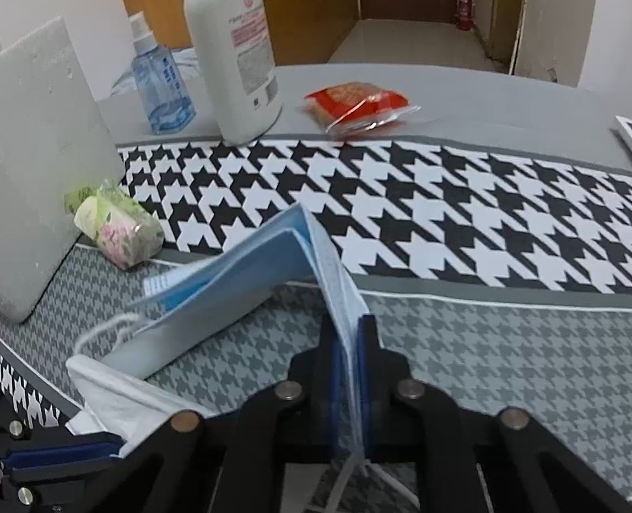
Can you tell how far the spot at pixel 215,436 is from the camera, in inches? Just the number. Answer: 2.7
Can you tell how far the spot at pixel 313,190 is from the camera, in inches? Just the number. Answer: 8.5
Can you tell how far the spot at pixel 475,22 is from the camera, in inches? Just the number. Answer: 94.0
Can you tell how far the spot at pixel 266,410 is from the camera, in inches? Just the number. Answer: 2.9
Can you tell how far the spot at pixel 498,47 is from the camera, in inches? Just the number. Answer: 75.8
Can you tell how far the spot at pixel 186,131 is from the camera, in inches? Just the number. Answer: 11.8
